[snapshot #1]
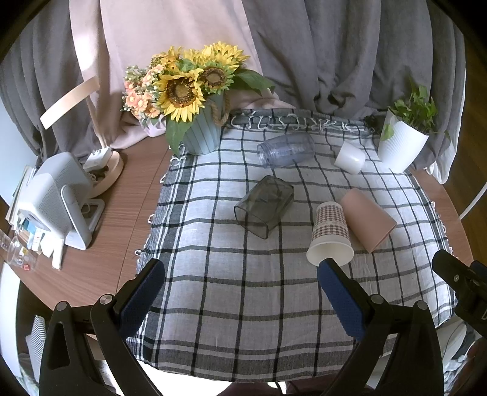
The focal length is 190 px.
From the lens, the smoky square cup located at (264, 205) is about 0.306 meters away.
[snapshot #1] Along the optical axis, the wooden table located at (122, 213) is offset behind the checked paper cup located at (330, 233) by 0.130 meters.
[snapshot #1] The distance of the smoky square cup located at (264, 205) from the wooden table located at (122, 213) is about 0.321 meters.
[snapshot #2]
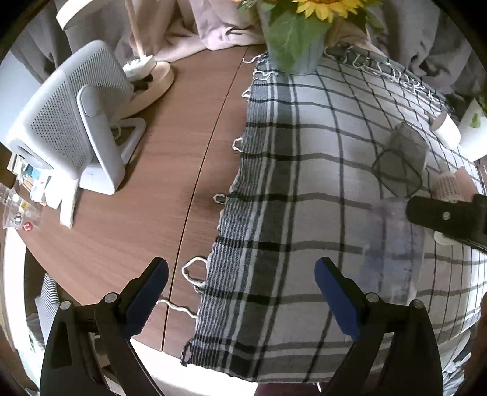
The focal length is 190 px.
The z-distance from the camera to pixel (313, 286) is 0.167 meters.
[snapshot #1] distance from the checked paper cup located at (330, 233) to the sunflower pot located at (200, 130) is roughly 0.340 meters
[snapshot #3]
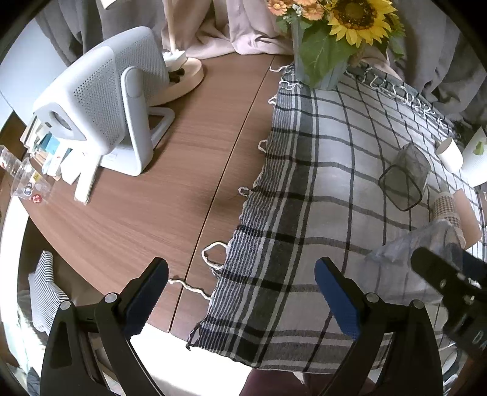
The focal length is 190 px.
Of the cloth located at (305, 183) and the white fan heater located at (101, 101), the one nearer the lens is the white fan heater.
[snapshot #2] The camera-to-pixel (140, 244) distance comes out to 0.201 meters.
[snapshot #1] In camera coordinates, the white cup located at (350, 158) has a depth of 0.362 meters.
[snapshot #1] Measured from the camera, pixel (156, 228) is 0.336 meters away.
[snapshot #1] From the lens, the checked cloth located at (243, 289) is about 0.265 meters away.
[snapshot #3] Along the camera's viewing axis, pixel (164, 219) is 0.224 meters out.
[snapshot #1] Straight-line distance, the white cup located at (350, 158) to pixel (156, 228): 0.438 meters.
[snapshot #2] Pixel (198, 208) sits 0.210 meters from the camera.
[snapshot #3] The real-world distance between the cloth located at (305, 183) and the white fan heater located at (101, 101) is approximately 0.258 meters.
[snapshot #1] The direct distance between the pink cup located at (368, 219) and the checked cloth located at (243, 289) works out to 0.231 meters.
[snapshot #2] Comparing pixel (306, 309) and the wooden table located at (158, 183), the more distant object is the wooden table located at (158, 183).
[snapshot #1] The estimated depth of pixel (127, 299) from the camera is 0.064 meters.
